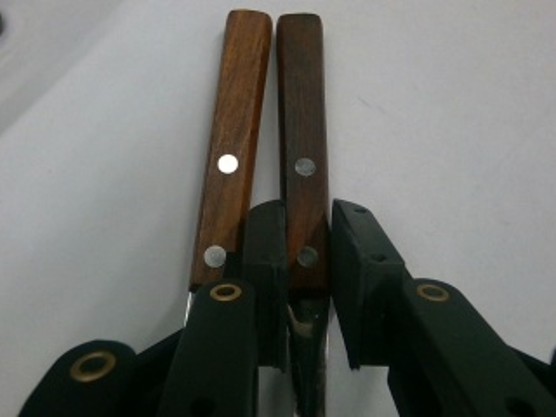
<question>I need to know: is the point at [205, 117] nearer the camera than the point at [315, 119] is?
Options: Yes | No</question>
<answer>No</answer>
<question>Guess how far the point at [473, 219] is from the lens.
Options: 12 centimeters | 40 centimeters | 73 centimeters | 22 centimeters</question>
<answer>12 centimeters</answer>
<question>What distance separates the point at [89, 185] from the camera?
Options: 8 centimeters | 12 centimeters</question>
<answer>12 centimeters</answer>
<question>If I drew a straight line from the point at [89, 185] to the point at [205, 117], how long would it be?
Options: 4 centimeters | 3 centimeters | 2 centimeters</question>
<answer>4 centimeters</answer>
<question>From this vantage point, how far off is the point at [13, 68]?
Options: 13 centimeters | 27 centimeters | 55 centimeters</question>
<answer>13 centimeters</answer>
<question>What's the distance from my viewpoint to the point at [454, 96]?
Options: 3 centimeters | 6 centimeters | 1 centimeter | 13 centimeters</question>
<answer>13 centimeters</answer>
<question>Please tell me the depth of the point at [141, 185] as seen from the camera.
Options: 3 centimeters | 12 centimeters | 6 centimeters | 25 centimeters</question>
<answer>12 centimeters</answer>
